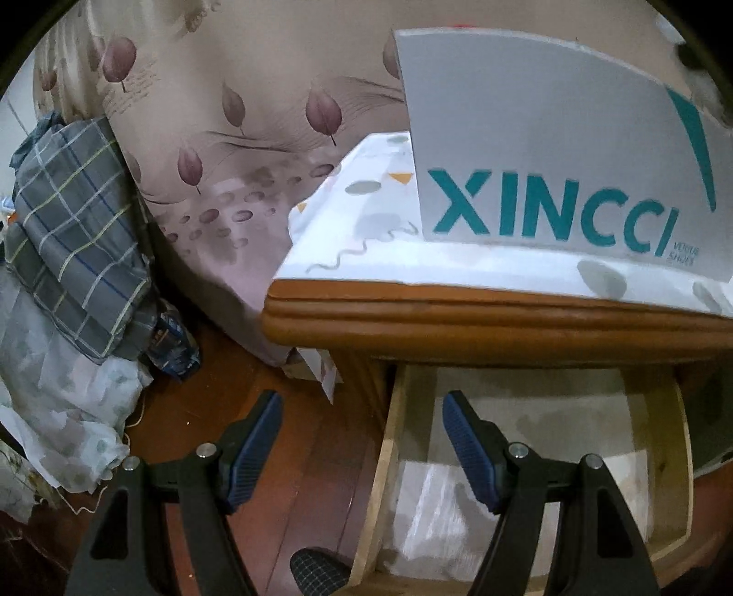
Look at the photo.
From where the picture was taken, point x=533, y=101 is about 79 millimeters away.
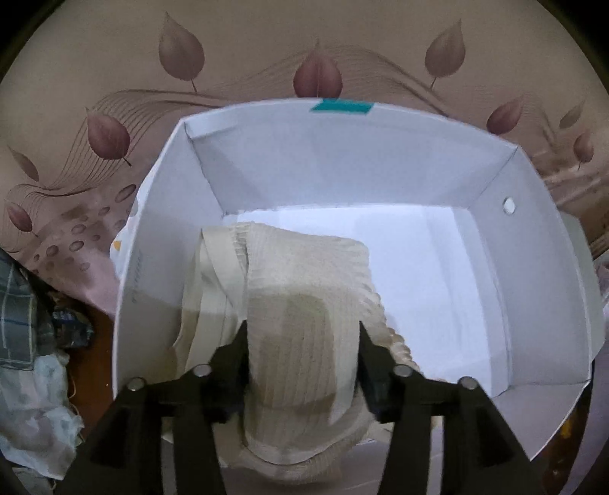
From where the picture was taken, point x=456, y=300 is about 199 millimeters away.
